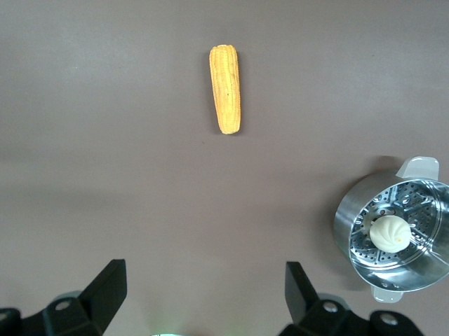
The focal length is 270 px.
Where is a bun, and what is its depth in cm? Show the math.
Position in the image: (389, 232)
Opposite edges: (390, 215), (390, 253)
Size in the image = 253 − 215 = 38 px
True size ≈ 7.8 cm
Depth = focal length × true size / size in the image = 270 × 7.8 / 38 = 55.4 cm
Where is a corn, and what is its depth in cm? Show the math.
Position in the image: (226, 87)
Opposite edges: (221, 44), (231, 133)
Size in the image = √((231 − 221)² + (133 − 44)²) = 90 px
True size ≈ 15.6 cm
Depth = focal length × true size / size in the image = 270 × 15.6 / 90 = 46.8 cm
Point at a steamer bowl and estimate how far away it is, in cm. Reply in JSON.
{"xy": [347, 224], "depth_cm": 52.7}
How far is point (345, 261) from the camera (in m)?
0.616
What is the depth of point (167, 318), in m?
0.648
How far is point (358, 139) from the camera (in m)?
0.548
